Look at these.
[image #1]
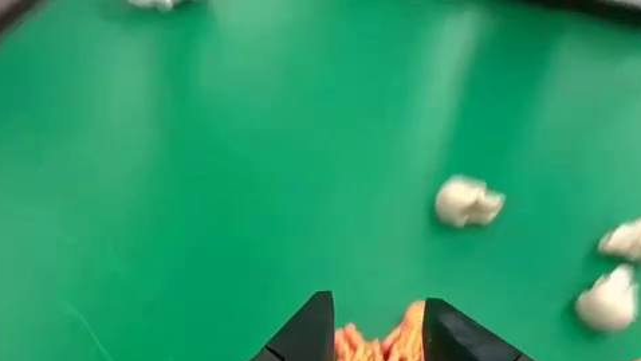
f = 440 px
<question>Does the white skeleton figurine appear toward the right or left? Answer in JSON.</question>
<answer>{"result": "right"}</answer>
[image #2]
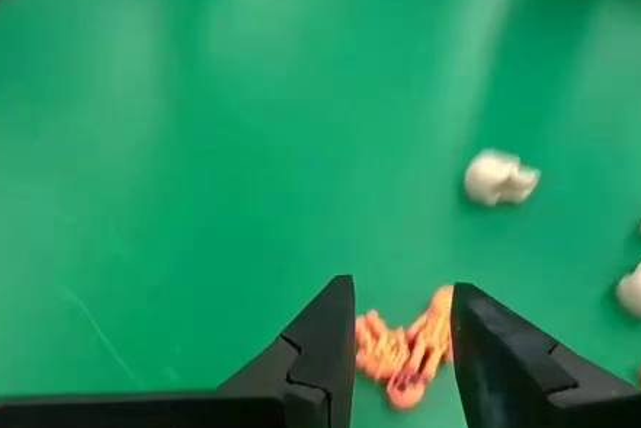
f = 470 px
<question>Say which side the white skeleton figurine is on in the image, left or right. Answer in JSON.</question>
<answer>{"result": "right"}</answer>
